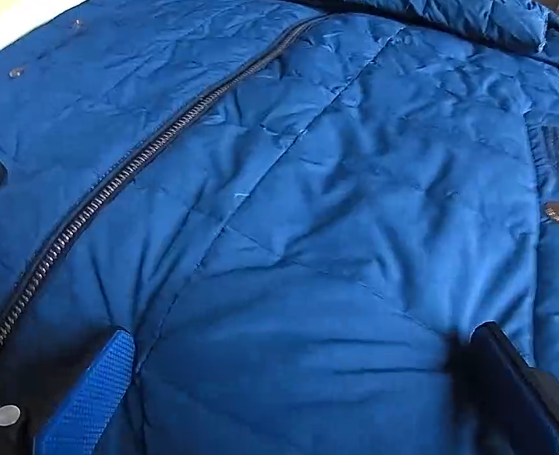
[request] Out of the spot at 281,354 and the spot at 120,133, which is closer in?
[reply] Should be the spot at 281,354.
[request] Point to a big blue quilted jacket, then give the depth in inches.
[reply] 302,193, 6 in
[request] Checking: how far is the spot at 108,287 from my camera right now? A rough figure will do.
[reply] The depth is 5 in.
